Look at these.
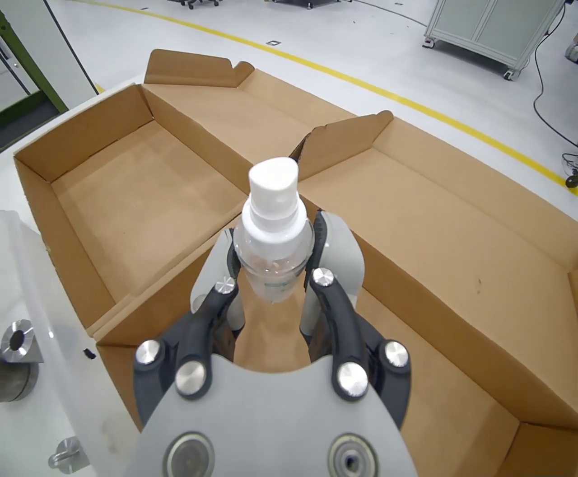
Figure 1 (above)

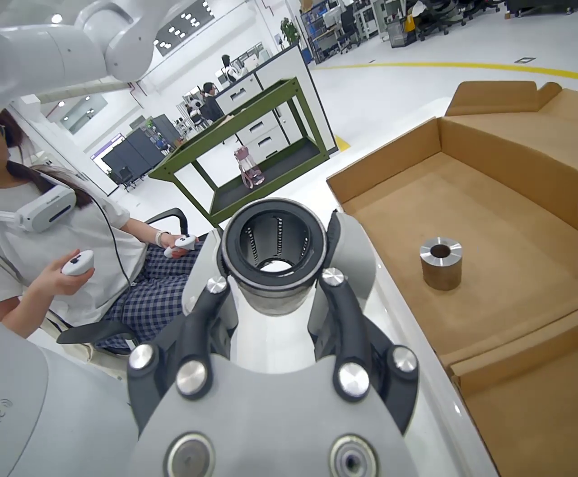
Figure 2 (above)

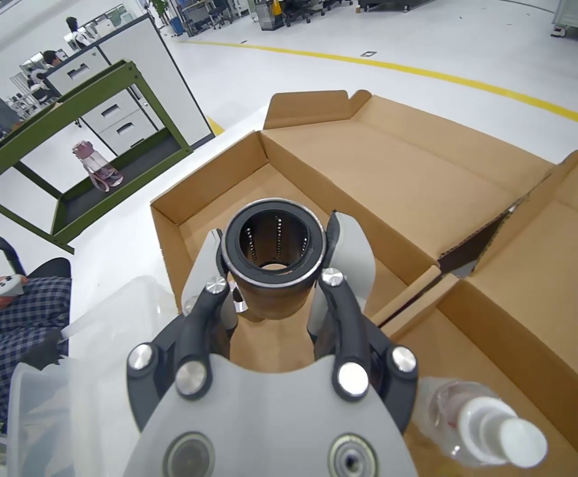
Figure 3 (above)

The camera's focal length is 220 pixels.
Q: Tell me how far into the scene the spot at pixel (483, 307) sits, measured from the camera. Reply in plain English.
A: Depth: 147 mm.
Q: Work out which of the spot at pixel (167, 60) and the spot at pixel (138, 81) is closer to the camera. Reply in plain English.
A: Going with the spot at pixel (138, 81).
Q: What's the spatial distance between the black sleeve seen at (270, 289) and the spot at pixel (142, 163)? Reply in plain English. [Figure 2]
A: Roughly 6459 mm.
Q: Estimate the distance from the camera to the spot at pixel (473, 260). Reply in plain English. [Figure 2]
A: It's roughly 233 mm from the lens.
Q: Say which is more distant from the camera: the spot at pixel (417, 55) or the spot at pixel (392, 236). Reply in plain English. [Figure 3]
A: Looks like the spot at pixel (417, 55).
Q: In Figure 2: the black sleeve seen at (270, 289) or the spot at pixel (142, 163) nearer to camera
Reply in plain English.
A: I'd say the black sleeve seen at (270, 289).
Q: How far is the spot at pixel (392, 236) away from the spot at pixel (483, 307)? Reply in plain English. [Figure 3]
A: Estimated: 85 mm.
